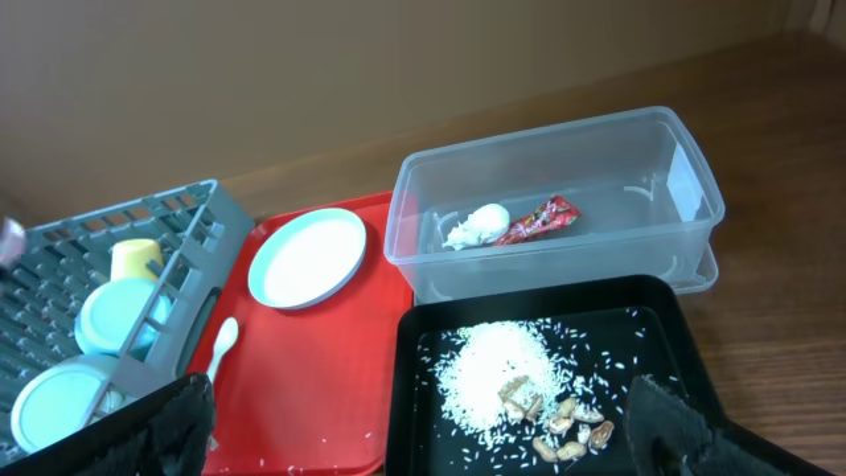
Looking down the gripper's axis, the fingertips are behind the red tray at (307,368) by 32 cm.
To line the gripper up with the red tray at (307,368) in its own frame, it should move 13 cm left and 28 cm down.
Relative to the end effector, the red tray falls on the left.
